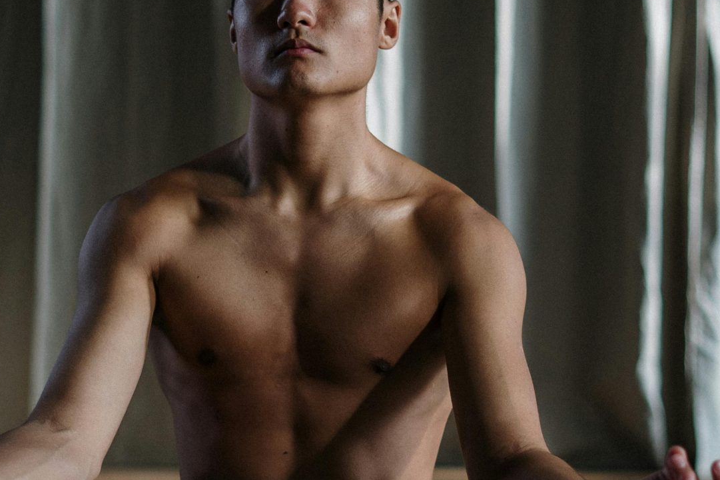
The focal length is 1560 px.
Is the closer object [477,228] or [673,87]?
[477,228]

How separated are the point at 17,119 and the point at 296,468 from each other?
2.55m

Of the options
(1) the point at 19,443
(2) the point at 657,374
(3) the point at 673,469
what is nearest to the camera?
(3) the point at 673,469

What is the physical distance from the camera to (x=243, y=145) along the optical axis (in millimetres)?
1617

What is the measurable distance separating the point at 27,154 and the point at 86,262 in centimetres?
243

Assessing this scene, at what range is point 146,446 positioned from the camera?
3.84 meters

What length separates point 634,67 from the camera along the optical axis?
12.4 feet

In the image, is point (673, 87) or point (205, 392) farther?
point (673, 87)

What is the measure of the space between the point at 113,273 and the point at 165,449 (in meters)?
2.40

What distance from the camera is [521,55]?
3.84m

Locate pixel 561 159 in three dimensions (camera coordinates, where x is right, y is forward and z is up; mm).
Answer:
(484, 3817, 192)

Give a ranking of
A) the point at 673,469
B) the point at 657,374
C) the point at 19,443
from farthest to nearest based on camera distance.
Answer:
the point at 657,374
the point at 19,443
the point at 673,469

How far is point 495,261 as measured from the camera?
1.49m

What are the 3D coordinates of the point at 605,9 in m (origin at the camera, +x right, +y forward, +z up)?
(0.59, 3.81, 0.55)

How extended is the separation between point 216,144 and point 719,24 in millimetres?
1233

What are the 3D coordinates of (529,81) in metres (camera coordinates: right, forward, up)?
(0.41, 3.83, 0.38)

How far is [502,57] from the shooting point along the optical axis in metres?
3.86

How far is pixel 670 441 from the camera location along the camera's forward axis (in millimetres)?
3797

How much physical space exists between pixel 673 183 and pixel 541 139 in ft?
1.09

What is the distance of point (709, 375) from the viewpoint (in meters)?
3.75

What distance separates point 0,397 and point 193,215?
2460 millimetres

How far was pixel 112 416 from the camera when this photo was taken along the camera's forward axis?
1.43 meters

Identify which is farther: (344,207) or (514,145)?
(514,145)
